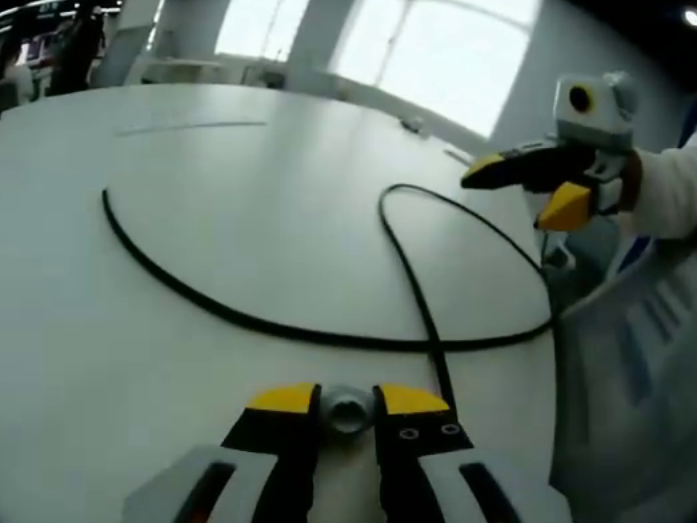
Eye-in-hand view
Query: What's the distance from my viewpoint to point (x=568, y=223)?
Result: around 145 millimeters
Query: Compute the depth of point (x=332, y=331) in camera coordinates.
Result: around 158 millimeters
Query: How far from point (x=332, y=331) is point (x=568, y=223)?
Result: around 169 millimeters
